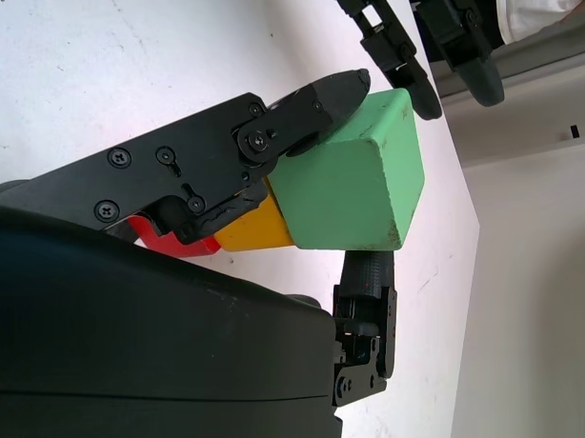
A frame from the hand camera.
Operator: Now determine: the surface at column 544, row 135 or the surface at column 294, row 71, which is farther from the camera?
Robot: the surface at column 544, row 135
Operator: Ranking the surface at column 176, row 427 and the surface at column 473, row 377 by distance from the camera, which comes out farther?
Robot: the surface at column 473, row 377
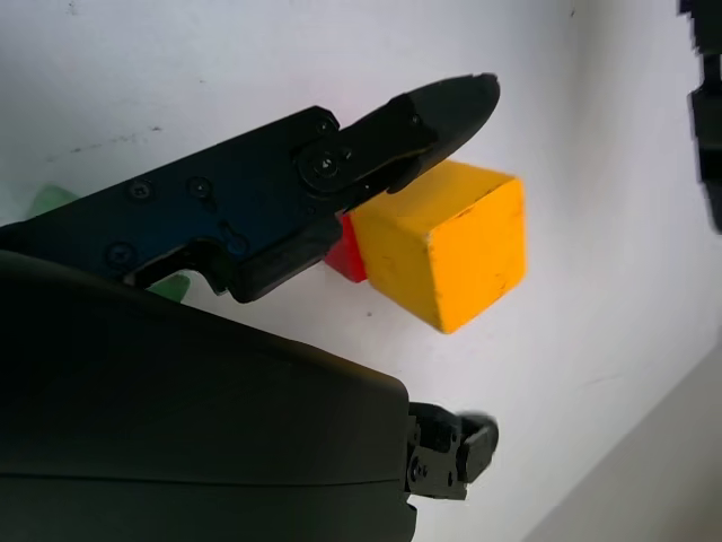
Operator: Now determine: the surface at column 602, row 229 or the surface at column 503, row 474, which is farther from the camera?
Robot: the surface at column 503, row 474
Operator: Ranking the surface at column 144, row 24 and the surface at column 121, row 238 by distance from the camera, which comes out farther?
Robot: the surface at column 144, row 24
